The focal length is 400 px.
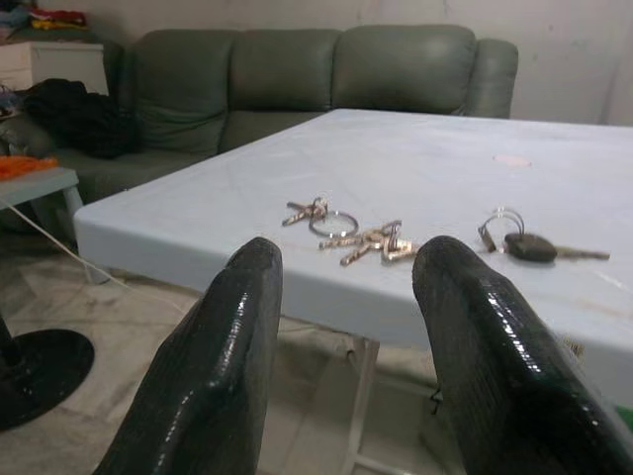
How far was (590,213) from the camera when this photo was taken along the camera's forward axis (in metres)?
0.360

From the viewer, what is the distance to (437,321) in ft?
0.289

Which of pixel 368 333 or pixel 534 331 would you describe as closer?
pixel 534 331

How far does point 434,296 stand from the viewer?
0.297 feet

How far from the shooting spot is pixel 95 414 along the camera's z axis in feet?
3.294

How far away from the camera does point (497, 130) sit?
0.749 metres

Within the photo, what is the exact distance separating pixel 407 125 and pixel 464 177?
1.141 ft

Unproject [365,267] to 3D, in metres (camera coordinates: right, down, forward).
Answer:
(0.034, 0.023, 0.269)

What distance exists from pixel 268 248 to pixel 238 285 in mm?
23

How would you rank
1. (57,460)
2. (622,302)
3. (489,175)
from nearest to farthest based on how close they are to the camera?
(622,302), (489,175), (57,460)

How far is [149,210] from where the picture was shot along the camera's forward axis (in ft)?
1.173

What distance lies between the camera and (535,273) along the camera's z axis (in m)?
0.265

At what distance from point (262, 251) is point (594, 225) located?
13.57 inches

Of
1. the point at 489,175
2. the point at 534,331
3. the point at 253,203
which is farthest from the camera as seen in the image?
the point at 489,175

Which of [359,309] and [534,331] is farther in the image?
[359,309]

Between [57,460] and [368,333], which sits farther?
[57,460]

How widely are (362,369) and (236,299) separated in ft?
2.379

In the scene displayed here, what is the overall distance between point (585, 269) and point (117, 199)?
39.1 centimetres

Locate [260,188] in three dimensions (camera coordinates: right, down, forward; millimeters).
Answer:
(-56, -46, 419)

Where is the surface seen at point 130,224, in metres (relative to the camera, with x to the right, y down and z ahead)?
(-0.150, -0.007, 0.328)

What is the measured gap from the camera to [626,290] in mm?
244

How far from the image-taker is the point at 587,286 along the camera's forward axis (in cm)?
24.9
